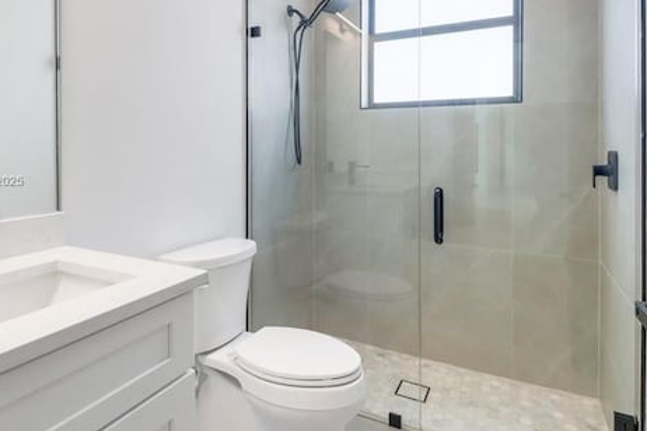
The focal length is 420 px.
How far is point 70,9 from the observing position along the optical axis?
1149 mm

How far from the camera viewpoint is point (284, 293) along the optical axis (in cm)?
239

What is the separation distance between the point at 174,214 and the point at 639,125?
171 cm

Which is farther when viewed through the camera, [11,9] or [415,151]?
[415,151]

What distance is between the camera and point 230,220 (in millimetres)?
1993

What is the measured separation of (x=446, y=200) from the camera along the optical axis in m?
2.32

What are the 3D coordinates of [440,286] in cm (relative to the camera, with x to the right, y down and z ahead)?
(62, 37, 239)

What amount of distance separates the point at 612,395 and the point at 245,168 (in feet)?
6.08

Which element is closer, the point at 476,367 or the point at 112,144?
the point at 112,144

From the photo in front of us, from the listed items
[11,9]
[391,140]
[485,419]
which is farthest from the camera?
[391,140]

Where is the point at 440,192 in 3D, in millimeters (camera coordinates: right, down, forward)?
(609, -129, 2293)

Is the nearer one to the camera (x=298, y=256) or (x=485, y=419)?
(x=485, y=419)

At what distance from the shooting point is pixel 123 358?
29.8 inches

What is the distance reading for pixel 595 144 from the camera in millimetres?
2035

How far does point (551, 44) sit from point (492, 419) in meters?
1.74

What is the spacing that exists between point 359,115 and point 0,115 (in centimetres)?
174

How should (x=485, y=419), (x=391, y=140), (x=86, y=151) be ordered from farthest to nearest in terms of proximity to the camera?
(x=391, y=140), (x=485, y=419), (x=86, y=151)

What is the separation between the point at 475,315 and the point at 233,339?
1.34 m

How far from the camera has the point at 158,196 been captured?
1529 mm

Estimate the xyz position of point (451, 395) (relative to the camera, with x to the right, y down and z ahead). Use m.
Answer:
(0.60, 0.85, 2.16)

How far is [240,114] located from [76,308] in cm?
147

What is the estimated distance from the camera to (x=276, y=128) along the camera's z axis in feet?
7.41

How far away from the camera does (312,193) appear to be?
8.16ft
